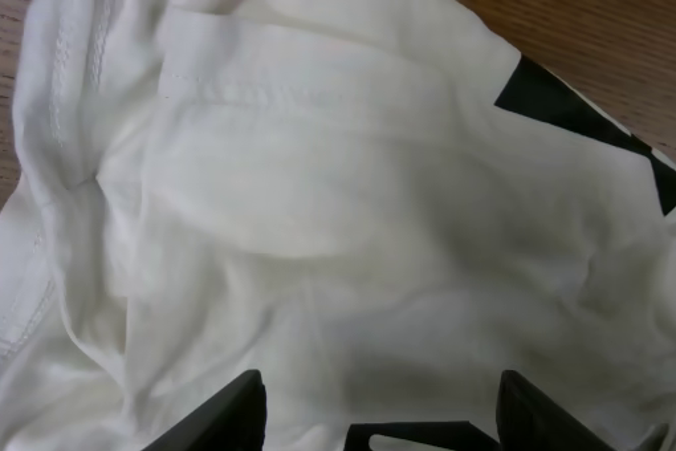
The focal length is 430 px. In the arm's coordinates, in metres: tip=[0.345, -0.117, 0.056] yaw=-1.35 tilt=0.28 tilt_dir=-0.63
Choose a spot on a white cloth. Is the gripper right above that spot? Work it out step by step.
White cloth: at (359, 226)
Where the gripper would land: (346, 288)
Error right in the picture ~ 0.005 m
Error up in the picture ~ 0.022 m
Picture right, in the arm's axes = (cos(yaw), sin(yaw)) = (cos(-1.35), sin(-1.35)) = (0.219, -0.976)
Picture up, in the arm's axes = (-sin(yaw), cos(yaw)) = (0.976, 0.219)
Move = error right * picture right + error up * picture up = 0.005 * (0.219, -0.976) + 0.022 * (0.976, 0.219) = (0.023, 0.000) m
New position = tip + move = (0.345, -0.117) + (0.023, 0.000) = (0.368, -0.117) m
Distance to move = sqrt(0.023**2 + 0.000**2) = 0.023 m
Lined up (within 0.02 m)? 0.023 >= 0.02, so no
